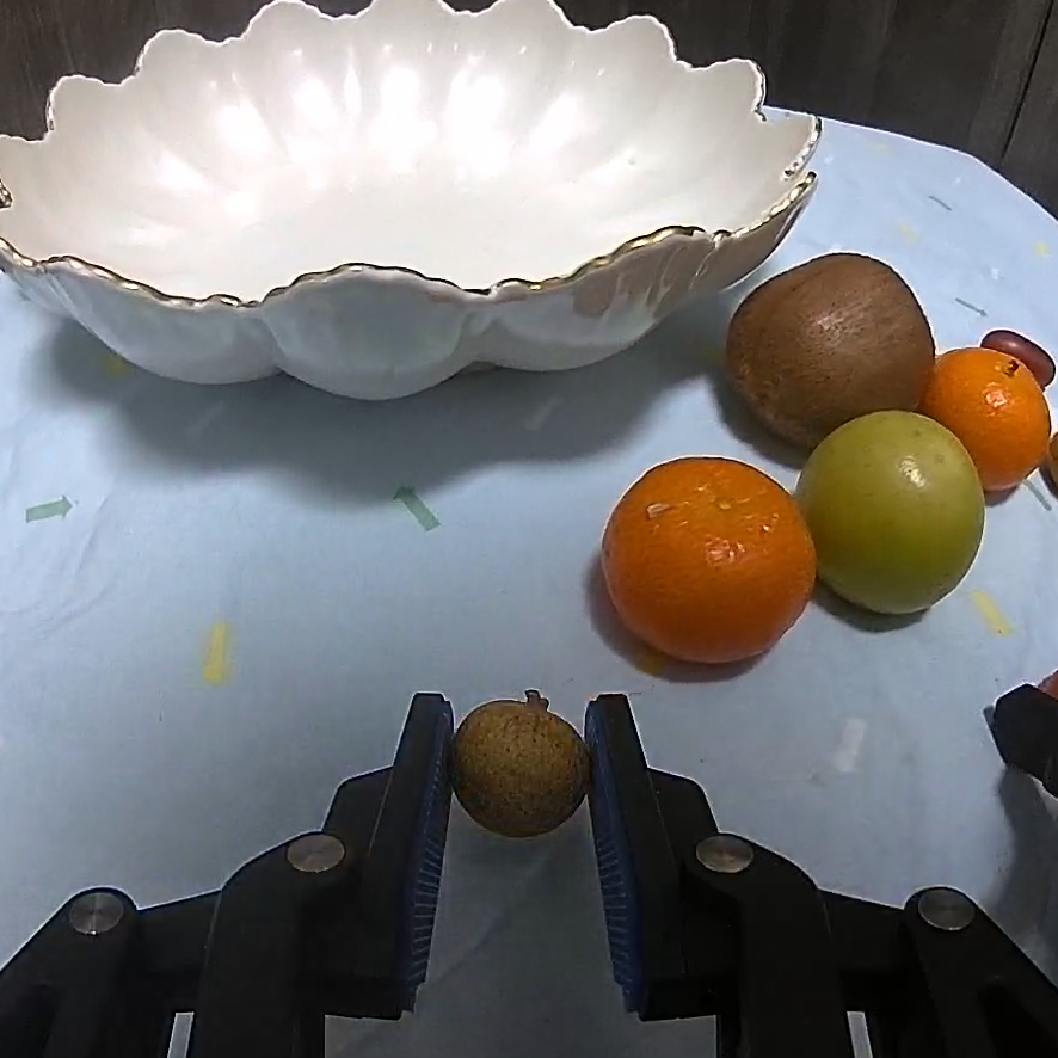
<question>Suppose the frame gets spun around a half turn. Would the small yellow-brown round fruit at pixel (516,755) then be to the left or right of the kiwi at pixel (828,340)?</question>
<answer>right</answer>
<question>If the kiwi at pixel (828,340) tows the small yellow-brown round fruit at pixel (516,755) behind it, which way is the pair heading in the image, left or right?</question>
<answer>right</answer>
